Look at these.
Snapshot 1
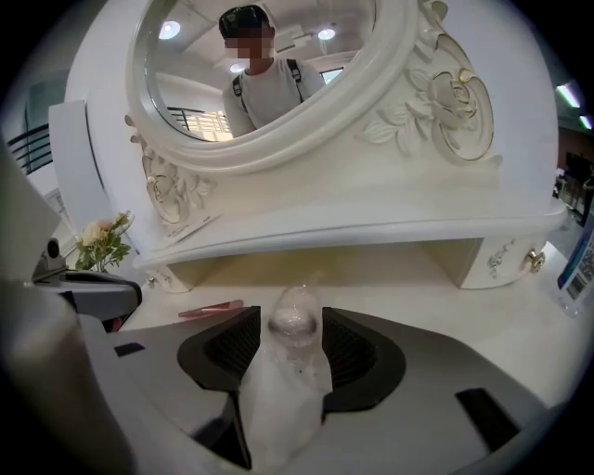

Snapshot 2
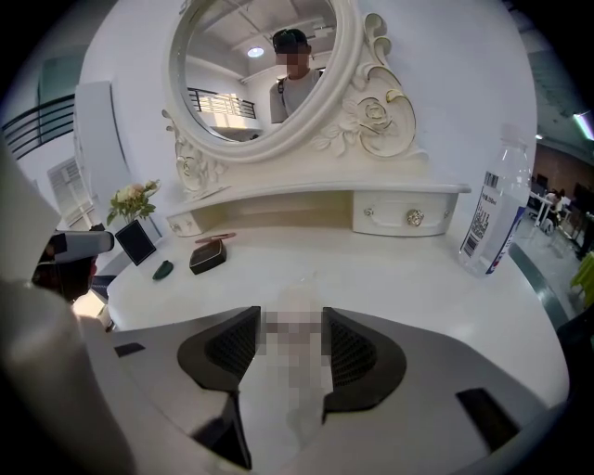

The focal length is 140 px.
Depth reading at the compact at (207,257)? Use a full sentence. The distance from the camera to the compact at (207,257) is 22.1 centimeters.
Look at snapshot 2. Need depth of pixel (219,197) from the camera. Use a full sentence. Seen from the camera, pixel (219,197) lies at a depth of 27.1 centimeters.
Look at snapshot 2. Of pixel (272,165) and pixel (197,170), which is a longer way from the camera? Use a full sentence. Ranking pixel (272,165) and pixel (197,170) by depth, the farther comes out as pixel (197,170).
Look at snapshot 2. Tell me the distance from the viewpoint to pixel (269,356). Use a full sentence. Relative to the camera, pixel (269,356) sits at a depth of 10.1 centimeters.
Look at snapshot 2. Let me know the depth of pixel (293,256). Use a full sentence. The estimated depth of pixel (293,256) from the camera is 20.9 centimeters.
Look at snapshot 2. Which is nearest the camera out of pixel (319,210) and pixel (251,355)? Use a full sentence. Of pixel (319,210) and pixel (251,355), the one in front from the camera's view is pixel (251,355).
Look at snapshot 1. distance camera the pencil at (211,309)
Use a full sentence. The pencil at (211,309) is at a depth of 16.3 centimeters.
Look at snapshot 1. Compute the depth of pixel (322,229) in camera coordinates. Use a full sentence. The camera's distance to pixel (322,229) comes out to 8.7 centimeters.
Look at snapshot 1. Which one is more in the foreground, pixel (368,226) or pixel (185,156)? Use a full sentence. Weighing pixel (368,226) against pixel (185,156) for camera distance, the nearer is pixel (368,226).
